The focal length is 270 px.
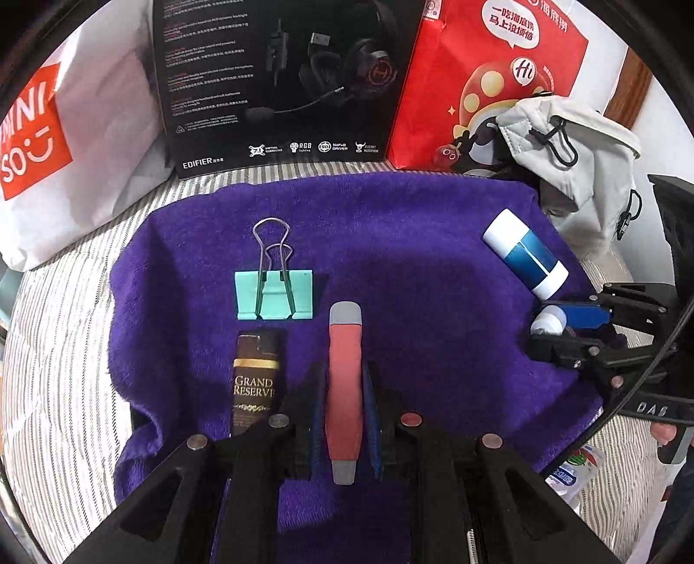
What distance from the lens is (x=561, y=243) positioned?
0.183 m

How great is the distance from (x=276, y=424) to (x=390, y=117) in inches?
10.08

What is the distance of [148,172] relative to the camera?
0.561ft

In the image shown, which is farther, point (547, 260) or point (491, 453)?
point (547, 260)

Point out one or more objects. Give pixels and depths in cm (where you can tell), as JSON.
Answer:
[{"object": "grey drawstring pouch", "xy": [577, 161]}, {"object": "red bag", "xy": [490, 78]}, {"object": "teal binder clip", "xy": [274, 295], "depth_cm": 13.7}, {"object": "white shopping bag", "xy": [87, 130]}, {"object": "black headset box", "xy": [282, 87], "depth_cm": 15.9}, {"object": "dark brown lighter", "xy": [256, 373], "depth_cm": 11.8}]

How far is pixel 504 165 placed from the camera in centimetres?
24.8

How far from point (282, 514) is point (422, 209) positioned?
0.220 m

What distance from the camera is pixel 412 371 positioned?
0.139m

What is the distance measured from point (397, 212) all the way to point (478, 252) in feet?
0.244

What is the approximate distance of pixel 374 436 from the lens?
76 mm

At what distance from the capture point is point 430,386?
0.445 feet

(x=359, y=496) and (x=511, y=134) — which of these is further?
(x=511, y=134)

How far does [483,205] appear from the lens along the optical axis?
208mm

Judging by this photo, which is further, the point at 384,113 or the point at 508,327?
the point at 384,113

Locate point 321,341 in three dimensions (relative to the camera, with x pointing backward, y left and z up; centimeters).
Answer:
(-14.1, 1.1, -2.1)

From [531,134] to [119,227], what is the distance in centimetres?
37.7

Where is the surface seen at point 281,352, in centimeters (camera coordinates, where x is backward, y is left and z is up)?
(-13.4, 3.2, -2.6)

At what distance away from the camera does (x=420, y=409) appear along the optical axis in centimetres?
12.9
